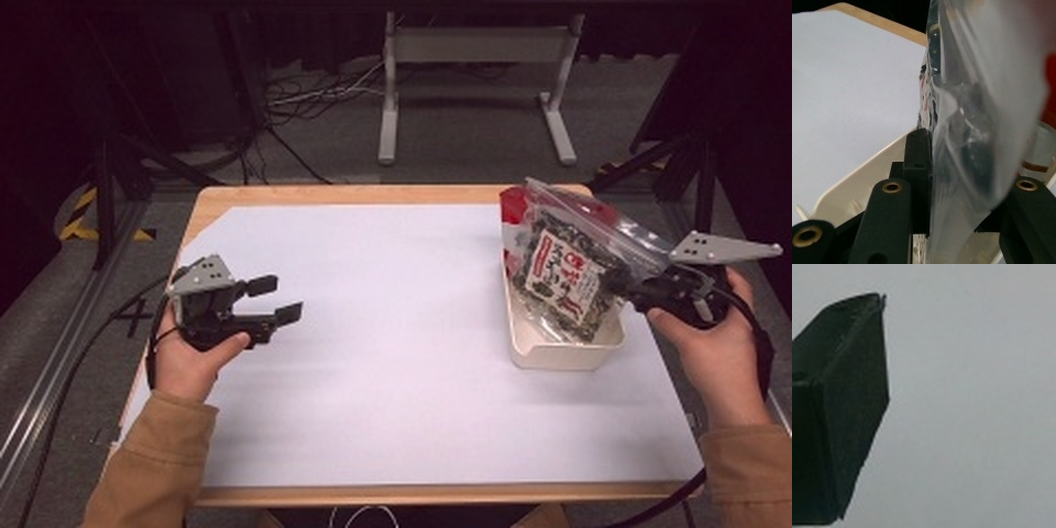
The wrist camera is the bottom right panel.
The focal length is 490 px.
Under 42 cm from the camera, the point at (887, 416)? Yes
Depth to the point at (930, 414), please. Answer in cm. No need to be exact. 25 cm
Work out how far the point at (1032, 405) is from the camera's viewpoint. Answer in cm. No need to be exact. 26 cm
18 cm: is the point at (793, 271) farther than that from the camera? Yes
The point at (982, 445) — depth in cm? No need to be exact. 24 cm
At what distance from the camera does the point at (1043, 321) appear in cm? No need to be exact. 30 cm
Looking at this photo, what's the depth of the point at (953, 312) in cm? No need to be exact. 30 cm
